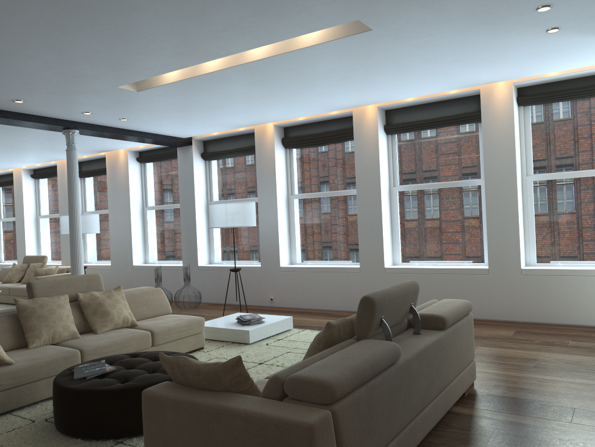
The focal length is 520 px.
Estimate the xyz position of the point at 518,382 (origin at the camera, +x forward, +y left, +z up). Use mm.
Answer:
(4198, -1796, -1295)

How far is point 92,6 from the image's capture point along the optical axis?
3693mm

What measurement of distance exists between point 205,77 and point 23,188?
901 cm

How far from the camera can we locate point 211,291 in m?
9.30

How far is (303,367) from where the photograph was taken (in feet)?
8.26

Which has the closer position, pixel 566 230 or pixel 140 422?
pixel 140 422

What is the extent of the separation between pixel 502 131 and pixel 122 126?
5500 mm

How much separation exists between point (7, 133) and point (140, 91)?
3.45 m

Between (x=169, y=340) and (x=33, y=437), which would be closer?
(x=33, y=437)

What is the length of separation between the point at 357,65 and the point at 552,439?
3.84 m

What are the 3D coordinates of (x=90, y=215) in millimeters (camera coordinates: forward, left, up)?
(9676, 3890, 158)

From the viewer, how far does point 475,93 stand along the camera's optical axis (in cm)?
693

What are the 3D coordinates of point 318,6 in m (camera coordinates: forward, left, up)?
(3.88, -0.16, 1.63)

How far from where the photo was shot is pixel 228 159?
31.1ft

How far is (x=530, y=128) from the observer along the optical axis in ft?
22.0

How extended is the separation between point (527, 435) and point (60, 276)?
9.16 meters

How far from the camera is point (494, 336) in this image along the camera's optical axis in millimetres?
5797

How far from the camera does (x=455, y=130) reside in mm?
7232

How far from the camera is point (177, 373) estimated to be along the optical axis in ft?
8.41

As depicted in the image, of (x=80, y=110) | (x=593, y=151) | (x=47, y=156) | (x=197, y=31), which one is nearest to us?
(x=197, y=31)

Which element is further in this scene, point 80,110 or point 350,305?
point 350,305

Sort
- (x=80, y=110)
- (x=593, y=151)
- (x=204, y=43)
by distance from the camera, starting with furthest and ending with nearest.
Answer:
(x=80, y=110) → (x=593, y=151) → (x=204, y=43)

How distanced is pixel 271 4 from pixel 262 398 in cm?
282
